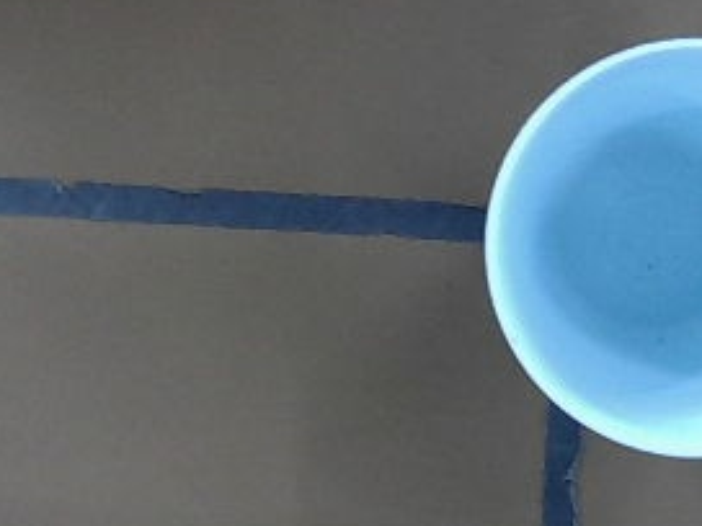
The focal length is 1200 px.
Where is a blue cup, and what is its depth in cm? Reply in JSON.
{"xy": [695, 215], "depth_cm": 29.8}
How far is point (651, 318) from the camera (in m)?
0.300
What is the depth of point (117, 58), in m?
0.310
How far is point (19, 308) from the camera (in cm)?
31.5
